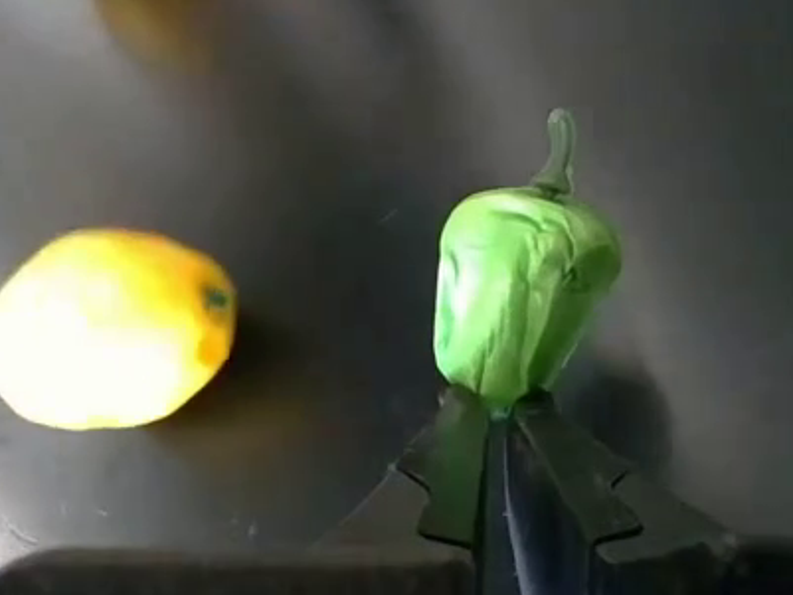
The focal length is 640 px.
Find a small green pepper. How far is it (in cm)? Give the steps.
Location: (525, 291)
Edge pixels: (451, 213), (600, 299)
Size in pixels = √((600 - 451)² + (299 - 213)²) = 172 px
Real size ≈ 3.0 cm
Depth = focal length · real size / size in pixels = 640 · 3.0 / 172 = 11.2 cm
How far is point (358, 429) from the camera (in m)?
0.166
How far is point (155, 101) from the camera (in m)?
0.249
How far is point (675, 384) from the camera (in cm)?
14.1
